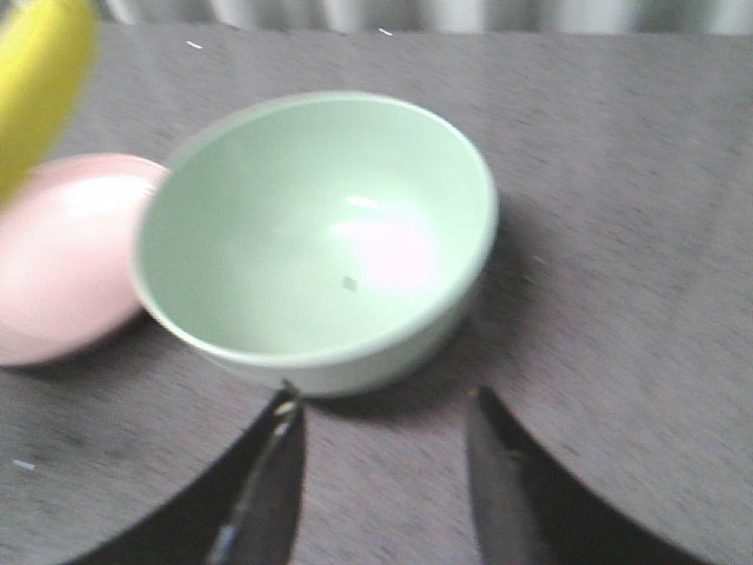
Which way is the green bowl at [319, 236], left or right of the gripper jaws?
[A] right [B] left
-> B
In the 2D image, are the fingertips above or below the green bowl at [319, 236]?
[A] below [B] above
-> A
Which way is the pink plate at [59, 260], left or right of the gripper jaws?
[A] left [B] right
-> A
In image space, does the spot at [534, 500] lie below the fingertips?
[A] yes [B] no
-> A
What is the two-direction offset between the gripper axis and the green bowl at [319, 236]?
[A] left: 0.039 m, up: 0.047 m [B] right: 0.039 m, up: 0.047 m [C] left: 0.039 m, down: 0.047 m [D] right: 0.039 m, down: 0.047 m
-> C
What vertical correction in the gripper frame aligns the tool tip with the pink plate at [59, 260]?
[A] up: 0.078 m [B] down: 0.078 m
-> B
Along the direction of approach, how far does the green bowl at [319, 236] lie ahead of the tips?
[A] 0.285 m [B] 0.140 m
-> A
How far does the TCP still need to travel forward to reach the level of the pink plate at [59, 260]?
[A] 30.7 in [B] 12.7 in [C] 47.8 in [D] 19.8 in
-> B
